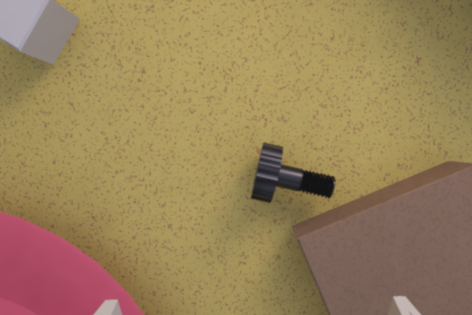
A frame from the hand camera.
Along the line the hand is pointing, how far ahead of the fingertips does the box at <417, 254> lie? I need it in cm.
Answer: Approx. 4.8 centimeters
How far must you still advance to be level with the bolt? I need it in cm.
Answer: Approx. 6.9 centimeters
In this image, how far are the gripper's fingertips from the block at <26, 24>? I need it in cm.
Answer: Approx. 15.6 centimeters
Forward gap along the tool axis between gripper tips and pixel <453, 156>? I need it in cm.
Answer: Approx. 9.0 centimeters
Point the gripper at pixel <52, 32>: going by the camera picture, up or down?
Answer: Up
